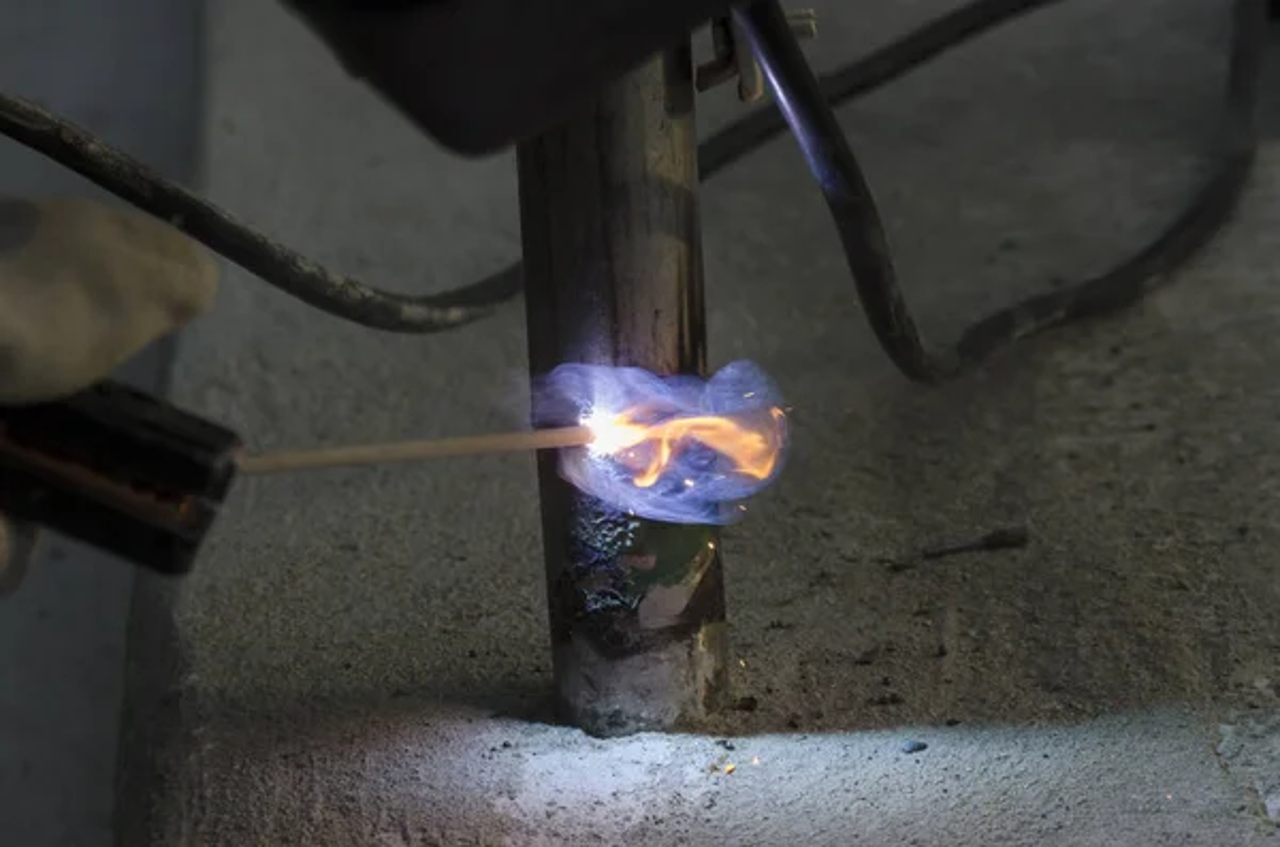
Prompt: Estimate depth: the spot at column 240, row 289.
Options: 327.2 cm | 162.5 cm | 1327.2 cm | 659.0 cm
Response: 162.5 cm

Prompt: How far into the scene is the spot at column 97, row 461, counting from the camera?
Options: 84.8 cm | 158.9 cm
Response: 84.8 cm

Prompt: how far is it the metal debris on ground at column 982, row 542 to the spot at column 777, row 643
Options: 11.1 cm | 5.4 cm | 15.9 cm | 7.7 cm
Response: 15.9 cm

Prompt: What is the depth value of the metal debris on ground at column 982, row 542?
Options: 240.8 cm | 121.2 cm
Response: 121.2 cm

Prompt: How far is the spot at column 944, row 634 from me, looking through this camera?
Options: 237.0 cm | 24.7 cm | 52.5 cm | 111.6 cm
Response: 111.6 cm

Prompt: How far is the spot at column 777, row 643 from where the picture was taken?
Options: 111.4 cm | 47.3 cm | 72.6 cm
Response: 111.4 cm

